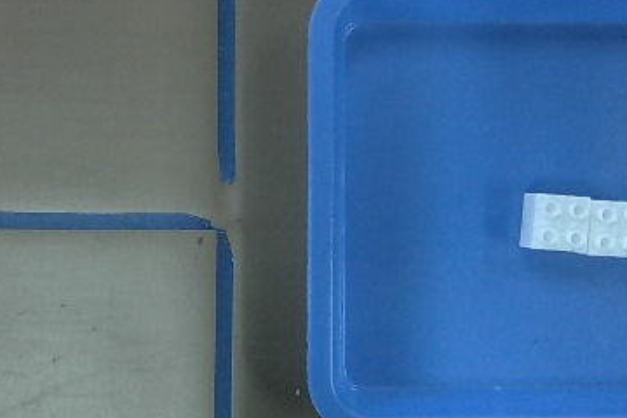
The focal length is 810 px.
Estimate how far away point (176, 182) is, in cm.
47.9
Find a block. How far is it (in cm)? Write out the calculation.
Location: (554, 218)
Endpoints: (523, 219), (589, 225)
Span in the image = √((589 − 523)² + (225 − 219)²) = 66 px
Real span ≈ 3.6 cm
Depth = focal length × real span ÷ span in the image = 810 × 3.6 ÷ 66 = 44.2 cm
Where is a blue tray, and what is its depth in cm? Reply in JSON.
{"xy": [474, 87], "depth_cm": 47.8}
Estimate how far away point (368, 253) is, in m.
0.482
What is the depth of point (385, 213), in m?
0.481
